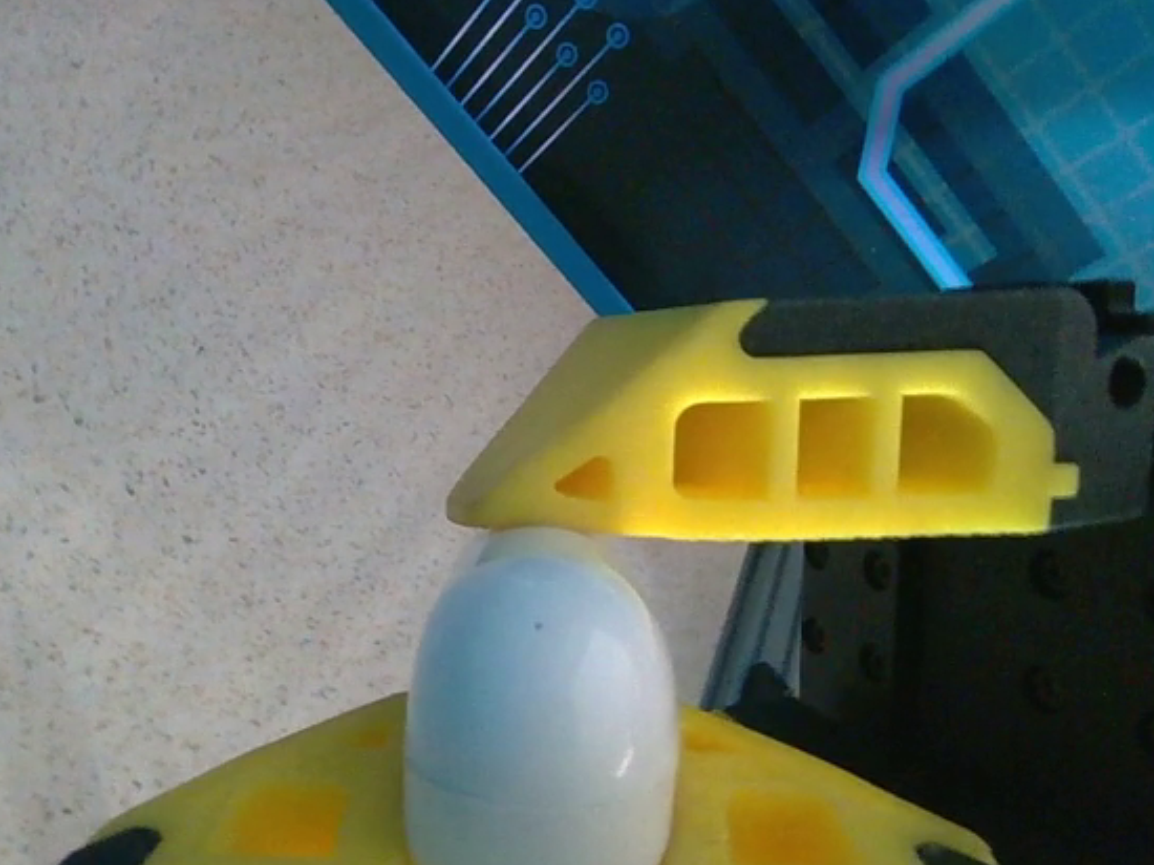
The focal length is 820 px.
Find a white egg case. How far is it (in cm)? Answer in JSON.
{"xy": [533, 723], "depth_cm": 5.6}
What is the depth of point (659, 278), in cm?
68.8
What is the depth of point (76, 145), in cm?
40.8
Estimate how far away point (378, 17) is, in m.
0.668
